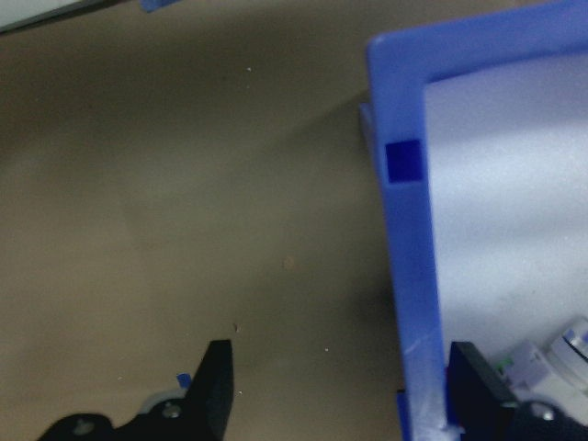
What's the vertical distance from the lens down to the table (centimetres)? The lens's height over the table is 24.1 centimeters.
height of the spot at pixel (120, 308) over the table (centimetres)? The spot at pixel (120, 308) is 0.0 centimeters above the table.
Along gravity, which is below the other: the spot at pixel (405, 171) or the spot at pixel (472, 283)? Of the spot at pixel (405, 171) and the spot at pixel (472, 283), the spot at pixel (472, 283) is lower.
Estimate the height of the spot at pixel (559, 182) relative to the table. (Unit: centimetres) The spot at pixel (559, 182) is 1.9 centimeters above the table.
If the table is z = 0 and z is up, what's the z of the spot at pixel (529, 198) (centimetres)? Relative to the table, the height of the spot at pixel (529, 198) is 1.9 centimeters.
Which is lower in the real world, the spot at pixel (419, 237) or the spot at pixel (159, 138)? The one that's lower is the spot at pixel (159, 138).
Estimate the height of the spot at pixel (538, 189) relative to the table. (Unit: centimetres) Relative to the table, the height of the spot at pixel (538, 189) is 1.9 centimeters.
